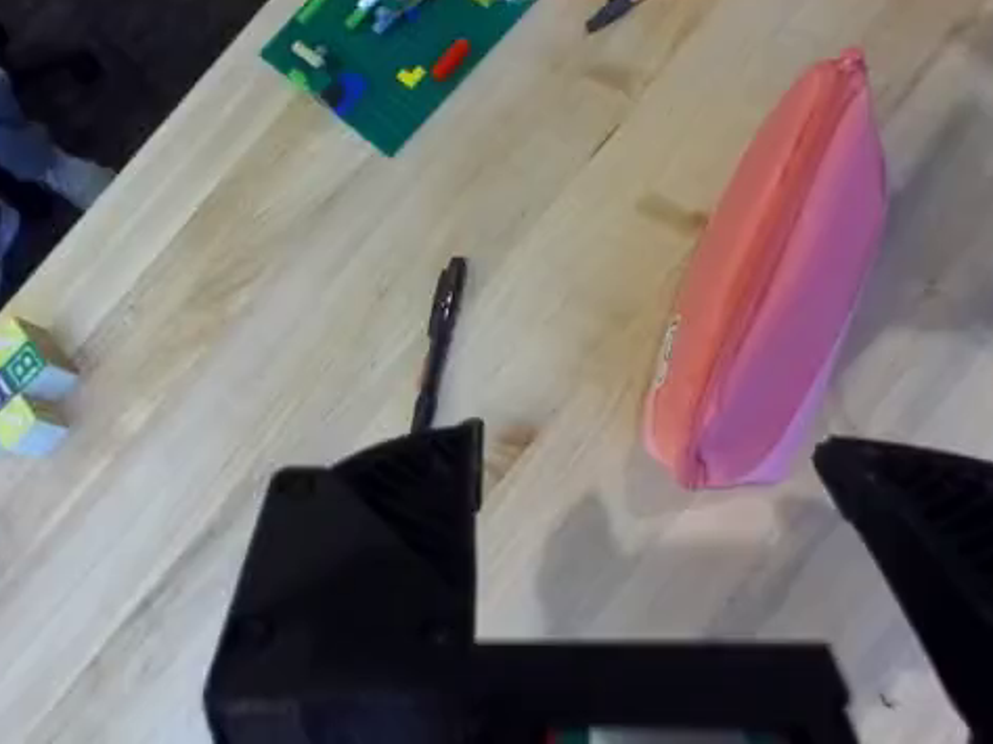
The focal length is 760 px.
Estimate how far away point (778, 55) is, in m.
0.474
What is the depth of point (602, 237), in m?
0.474
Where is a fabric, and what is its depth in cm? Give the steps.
Location: (784, 254)
Endpoints: (695, 487), (860, 52)
Apparent span = √((860 - 695)² + (487 - 52)²) = 465 px
Real span ≈ 23.1 cm
Depth = focal length · real span / apparent span = 760 · 23.1 / 465 = 37.8 cm
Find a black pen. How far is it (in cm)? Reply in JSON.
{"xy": [443, 315], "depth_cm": 48.2}
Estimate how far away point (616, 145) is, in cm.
48.8
